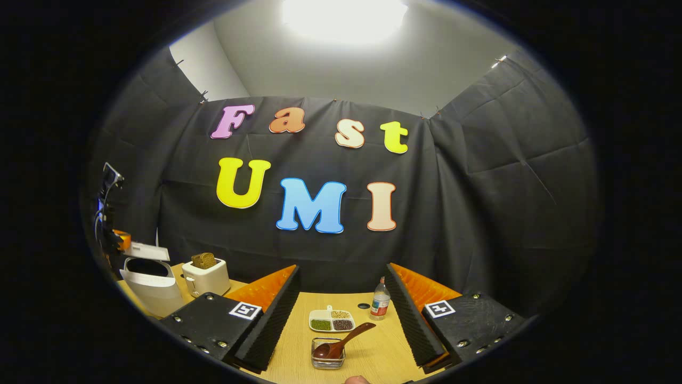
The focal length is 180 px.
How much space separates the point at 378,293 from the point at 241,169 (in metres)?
0.977

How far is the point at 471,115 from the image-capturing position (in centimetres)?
69.9

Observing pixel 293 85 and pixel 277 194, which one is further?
pixel 293 85

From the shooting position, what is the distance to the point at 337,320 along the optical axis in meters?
0.451

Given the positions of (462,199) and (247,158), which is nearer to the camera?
(462,199)

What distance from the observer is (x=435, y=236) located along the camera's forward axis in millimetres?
814

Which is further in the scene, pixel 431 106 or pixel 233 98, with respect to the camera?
pixel 431 106

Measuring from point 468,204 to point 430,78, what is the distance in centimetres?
222.2

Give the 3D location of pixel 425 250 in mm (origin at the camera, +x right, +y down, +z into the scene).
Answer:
(458, 346, 805)

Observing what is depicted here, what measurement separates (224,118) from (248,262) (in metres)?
1.076

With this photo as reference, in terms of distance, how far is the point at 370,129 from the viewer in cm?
107.7

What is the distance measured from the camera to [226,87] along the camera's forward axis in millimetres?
1629

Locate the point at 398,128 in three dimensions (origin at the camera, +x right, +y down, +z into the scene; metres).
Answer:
(0.411, -0.542, 1.103)

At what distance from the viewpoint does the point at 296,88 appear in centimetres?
219.8

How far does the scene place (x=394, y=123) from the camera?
1112 millimetres

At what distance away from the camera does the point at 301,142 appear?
3.198 ft

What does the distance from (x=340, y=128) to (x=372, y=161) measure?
330 millimetres

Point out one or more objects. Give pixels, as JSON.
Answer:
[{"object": "pale wooden worktop", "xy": [367, 352]}, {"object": "bright light", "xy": [343, 18]}]
